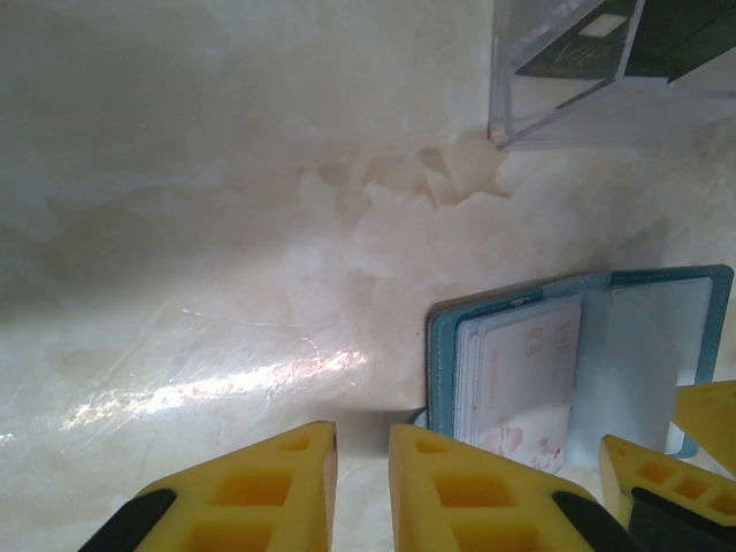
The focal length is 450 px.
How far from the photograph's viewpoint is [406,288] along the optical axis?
6.37 inches

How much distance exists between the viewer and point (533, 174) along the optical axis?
0.18 m

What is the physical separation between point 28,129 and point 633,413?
25.3 centimetres

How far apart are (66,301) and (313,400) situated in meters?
0.08

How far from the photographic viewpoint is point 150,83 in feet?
0.36

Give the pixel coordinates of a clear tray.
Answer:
(541,109)

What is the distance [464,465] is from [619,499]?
0.11 metres

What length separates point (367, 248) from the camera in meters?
0.15

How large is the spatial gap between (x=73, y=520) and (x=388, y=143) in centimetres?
14.6

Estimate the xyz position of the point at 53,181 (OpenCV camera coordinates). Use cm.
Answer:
(-7.3, -2.3, 10.6)

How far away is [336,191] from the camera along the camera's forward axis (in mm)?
140

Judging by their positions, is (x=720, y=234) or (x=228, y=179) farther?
(x=720, y=234)

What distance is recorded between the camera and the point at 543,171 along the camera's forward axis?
0.18 meters

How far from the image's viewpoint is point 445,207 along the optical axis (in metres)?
0.16

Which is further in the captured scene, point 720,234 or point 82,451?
point 720,234

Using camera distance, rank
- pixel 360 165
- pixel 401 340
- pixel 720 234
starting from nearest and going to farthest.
pixel 360 165 → pixel 401 340 → pixel 720 234

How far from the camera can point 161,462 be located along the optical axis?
13.6cm

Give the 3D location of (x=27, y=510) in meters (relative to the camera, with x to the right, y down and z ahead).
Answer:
(-0.091, 0.063, 0.122)
